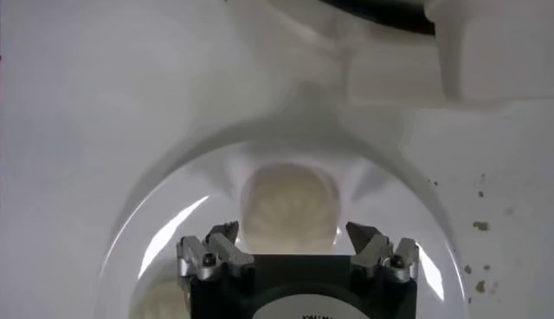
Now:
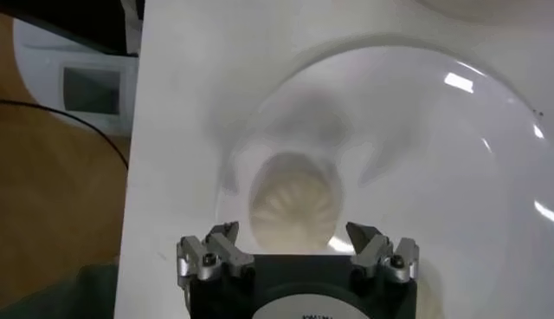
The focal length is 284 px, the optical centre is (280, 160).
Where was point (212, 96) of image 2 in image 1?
[87, 199]
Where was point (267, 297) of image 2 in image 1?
on the gripper
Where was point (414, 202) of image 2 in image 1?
hidden
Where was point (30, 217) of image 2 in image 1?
out of view
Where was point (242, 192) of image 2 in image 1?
[123, 305]
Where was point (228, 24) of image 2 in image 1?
[96, 118]
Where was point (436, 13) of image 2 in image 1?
[319, 86]
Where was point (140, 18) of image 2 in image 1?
hidden
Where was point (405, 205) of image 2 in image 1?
hidden
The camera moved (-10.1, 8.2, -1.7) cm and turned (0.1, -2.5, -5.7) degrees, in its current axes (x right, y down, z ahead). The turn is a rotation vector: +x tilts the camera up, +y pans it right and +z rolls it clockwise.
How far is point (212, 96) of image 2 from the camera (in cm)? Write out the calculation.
Same point in image 1: (87, 199)
Lens distortion: small
Without the rotation = (87, 199) rotated by (-0.1, 2.5, 5.7) degrees = (102, 180)
Disparity in x = 102 − 212 = -110 px
Pixels from centre = 102 − 280 = -178 px
Depth = (focal length × move right − pixels from centre × move ahead) / disparity = (284 × (-10.1) − (-178) × (-1.7)) / (-110) = (-2868.4 − 302.6) / (-110) = -3171 / (-110) = 28.8 cm
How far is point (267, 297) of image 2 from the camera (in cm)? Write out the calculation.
Same point in image 1: it moves with the camera, so can't triangulate
Depth by eye ≈ 13.2 cm
